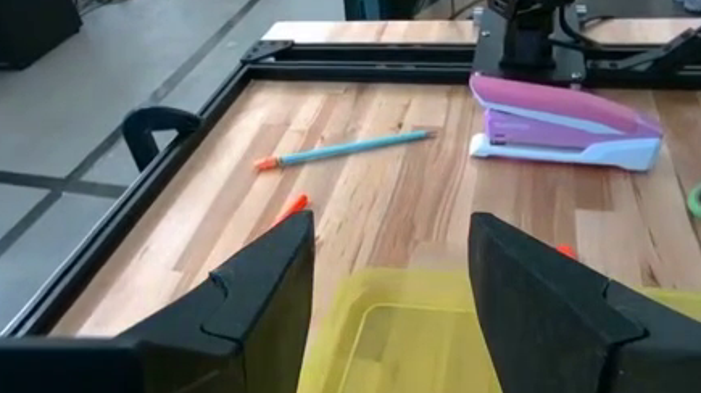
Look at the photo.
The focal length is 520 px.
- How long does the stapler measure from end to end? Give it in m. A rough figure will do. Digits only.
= 0.15
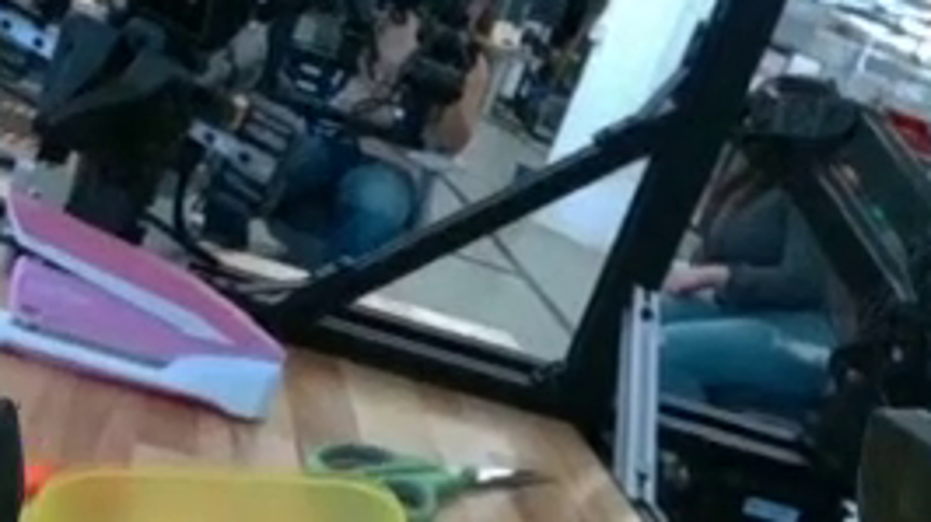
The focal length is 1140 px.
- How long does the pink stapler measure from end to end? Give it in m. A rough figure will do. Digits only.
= 0.15
